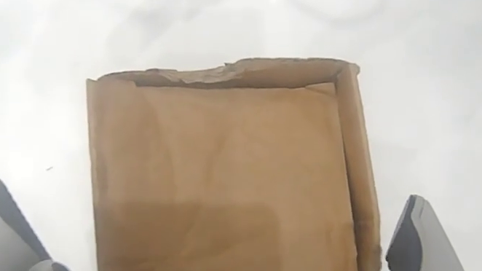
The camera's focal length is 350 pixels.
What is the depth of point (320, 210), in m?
0.11
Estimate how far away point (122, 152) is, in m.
0.11
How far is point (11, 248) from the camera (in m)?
0.08
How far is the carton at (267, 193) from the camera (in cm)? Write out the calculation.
Actual span ≈ 8.6 cm
Edges: (93, 204), (374, 187)
Span in pixels = √((374 − 93)² + (204 − 187)²) = 282 px
Distance from the camera = focal length × actual span ÷ span in pixels = 350 × 8.6 ÷ 282 = 10.7 cm
